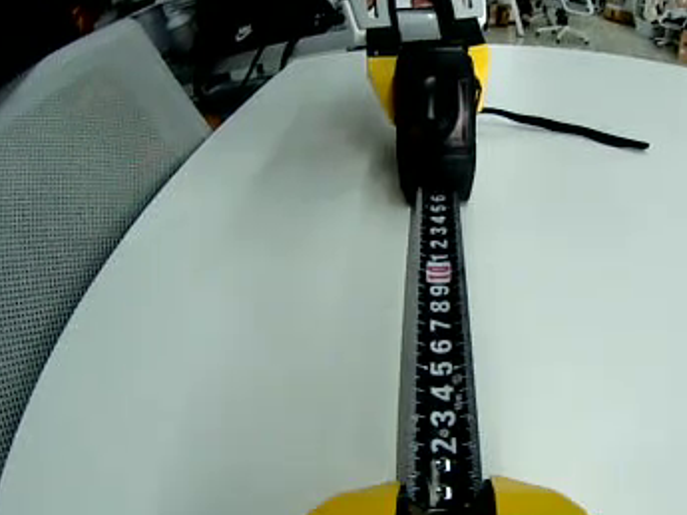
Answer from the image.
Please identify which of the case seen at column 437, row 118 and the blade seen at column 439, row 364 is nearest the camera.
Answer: the blade
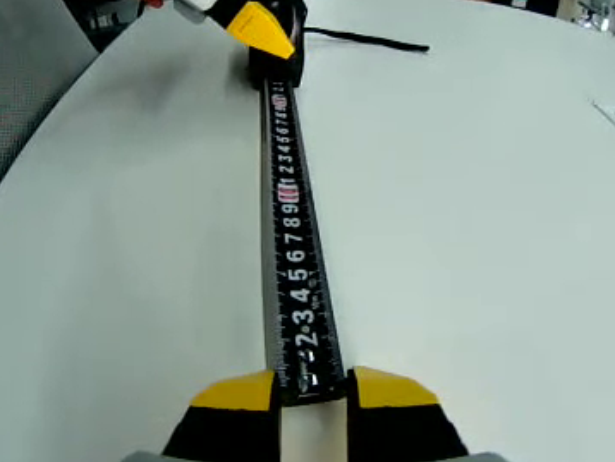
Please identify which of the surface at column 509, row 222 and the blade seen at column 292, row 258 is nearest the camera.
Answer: the blade seen at column 292, row 258
